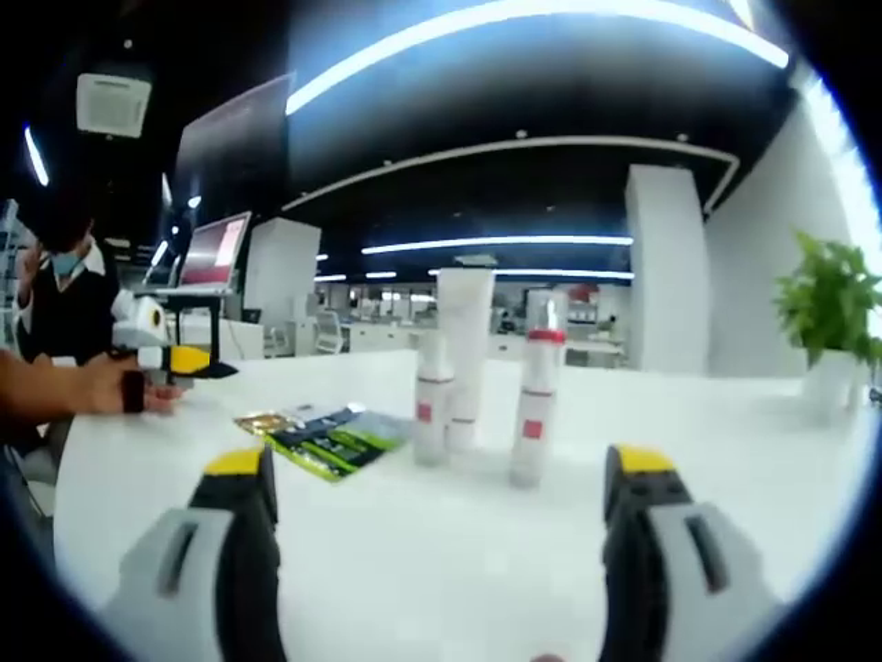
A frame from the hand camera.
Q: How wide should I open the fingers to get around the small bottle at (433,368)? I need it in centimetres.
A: 2.8 centimetres
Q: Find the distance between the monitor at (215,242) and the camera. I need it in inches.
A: 27.7 inches
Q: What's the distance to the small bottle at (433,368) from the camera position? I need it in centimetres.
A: 23.8 centimetres
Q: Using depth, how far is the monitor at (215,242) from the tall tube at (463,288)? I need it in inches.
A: 35.2 inches
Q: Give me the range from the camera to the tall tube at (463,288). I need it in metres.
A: 0.281 metres
